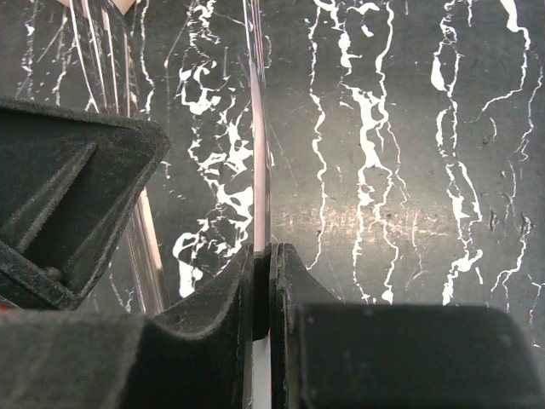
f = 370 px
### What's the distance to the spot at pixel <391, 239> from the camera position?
25.6 centimetres

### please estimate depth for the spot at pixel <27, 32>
32.1 centimetres

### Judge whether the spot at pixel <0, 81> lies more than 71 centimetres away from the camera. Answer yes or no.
No

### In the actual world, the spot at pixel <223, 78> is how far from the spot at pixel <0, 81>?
19.1 centimetres

